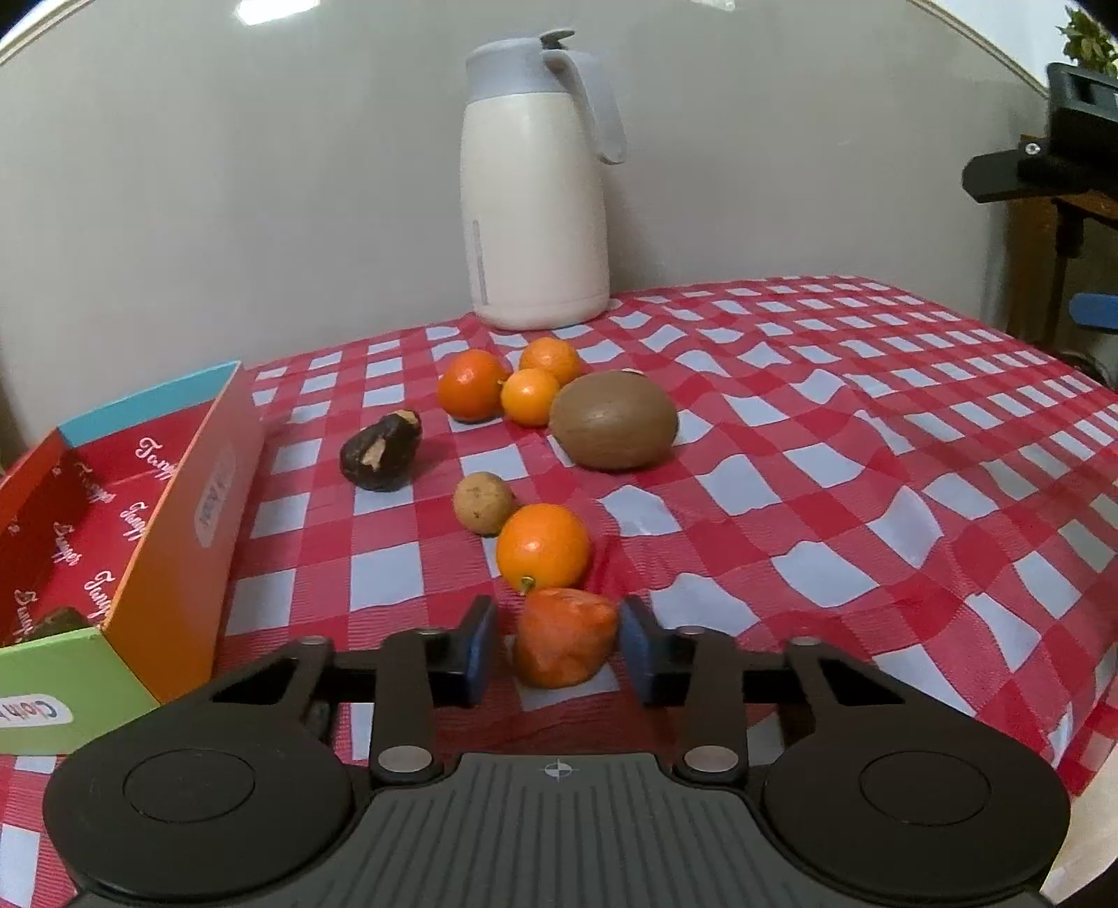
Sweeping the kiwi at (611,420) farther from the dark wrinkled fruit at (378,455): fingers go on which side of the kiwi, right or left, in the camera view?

left

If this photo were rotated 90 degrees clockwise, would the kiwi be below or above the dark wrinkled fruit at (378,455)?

below

